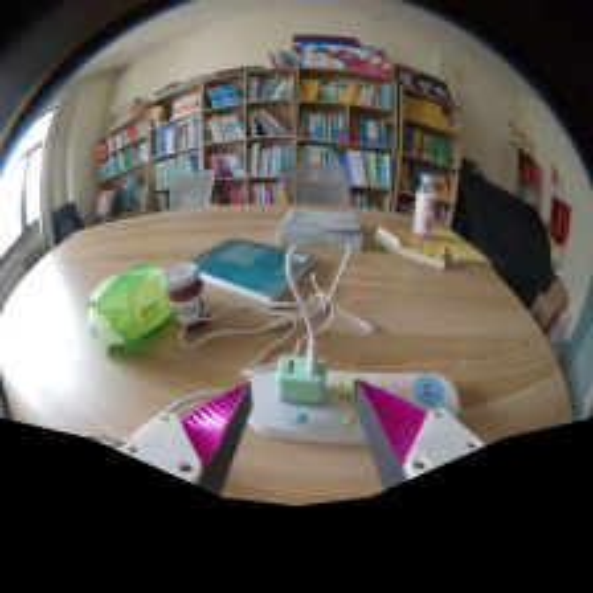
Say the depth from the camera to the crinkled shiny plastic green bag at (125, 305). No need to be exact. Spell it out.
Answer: Twenty-eight centimetres
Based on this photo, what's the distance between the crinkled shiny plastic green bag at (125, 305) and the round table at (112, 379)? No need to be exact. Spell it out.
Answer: Twelve centimetres
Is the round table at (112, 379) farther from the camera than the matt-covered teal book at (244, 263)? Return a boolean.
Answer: False
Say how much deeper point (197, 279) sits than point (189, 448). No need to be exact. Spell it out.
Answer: Twenty-two centimetres
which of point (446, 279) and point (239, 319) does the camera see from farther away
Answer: Point (446, 279)
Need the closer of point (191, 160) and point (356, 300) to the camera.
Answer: Point (356, 300)
